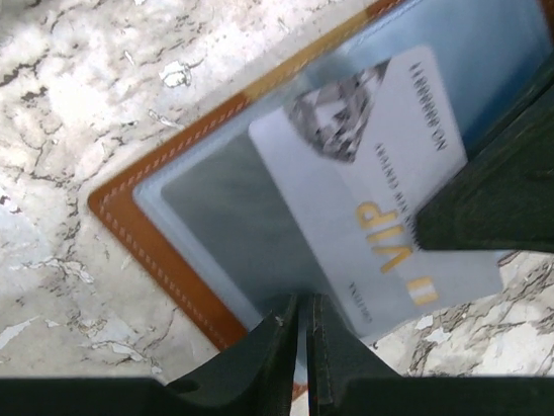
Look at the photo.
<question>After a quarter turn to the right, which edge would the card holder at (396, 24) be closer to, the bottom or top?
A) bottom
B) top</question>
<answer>A</answer>
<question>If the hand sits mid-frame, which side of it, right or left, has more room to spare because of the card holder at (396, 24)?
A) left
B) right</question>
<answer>A</answer>
